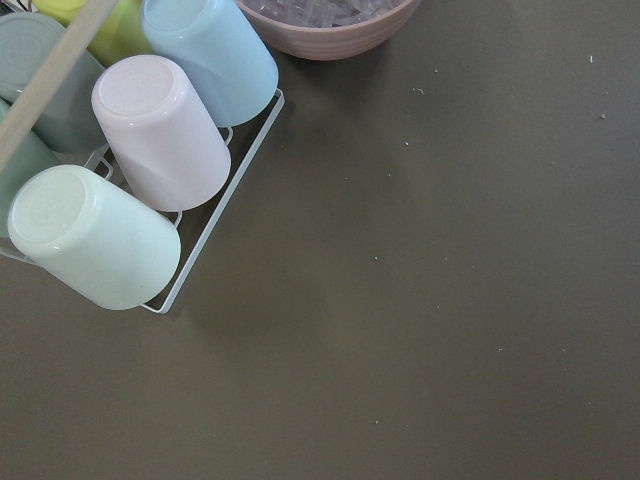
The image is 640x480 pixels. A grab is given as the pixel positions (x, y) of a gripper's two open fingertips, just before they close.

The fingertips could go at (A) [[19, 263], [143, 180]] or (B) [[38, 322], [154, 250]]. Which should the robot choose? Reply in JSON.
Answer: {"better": "A", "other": "slips"}

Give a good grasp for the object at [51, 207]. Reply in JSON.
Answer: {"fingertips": [[59, 298], [132, 175]]}

